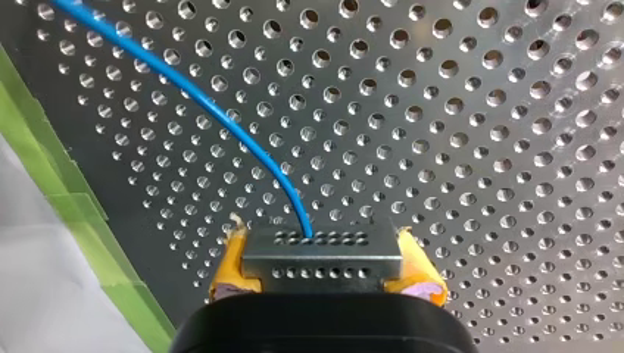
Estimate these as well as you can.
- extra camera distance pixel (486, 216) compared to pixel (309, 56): 37 mm
